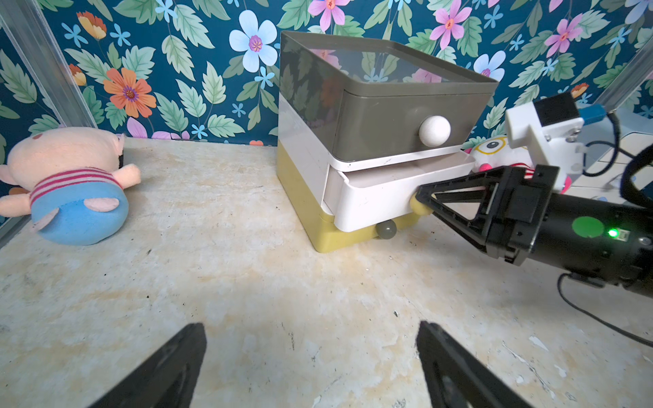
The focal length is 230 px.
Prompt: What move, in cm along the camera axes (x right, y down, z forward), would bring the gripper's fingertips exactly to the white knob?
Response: [12.2, -12.3, 13.5]

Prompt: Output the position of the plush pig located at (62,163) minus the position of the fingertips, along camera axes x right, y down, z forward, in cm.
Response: [-30.7, -9.8, 18.0]

